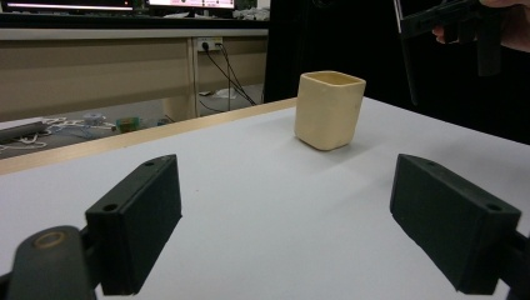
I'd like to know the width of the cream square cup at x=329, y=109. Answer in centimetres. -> About 10.3 centimetres
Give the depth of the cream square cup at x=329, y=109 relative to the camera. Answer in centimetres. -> About 42.1 centimetres
